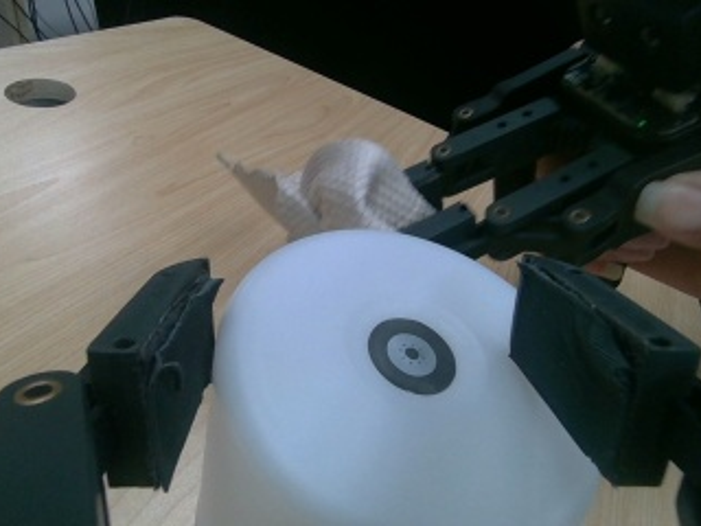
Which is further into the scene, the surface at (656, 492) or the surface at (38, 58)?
The surface at (38, 58)

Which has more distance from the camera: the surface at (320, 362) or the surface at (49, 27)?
The surface at (49, 27)

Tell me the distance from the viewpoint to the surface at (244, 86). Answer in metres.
0.449 m

